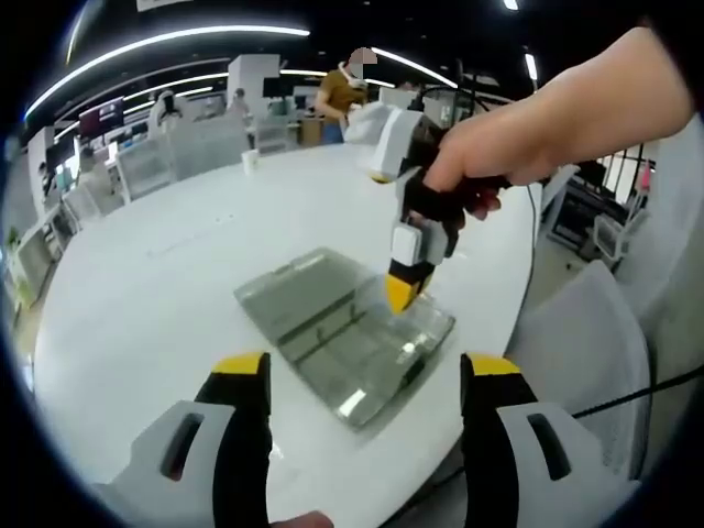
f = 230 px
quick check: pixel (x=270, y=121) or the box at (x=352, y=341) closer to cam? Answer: The box at (x=352, y=341) is in front.
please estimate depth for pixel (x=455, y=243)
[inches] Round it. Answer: 8 in, roughly.
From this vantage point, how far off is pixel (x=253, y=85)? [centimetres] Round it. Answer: Somewhere near 390 cm.
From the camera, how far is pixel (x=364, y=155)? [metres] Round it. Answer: Roughly 1.10 m.
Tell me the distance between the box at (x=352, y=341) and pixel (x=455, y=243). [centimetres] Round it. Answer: Around 16 cm.
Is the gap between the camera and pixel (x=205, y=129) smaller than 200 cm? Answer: Yes
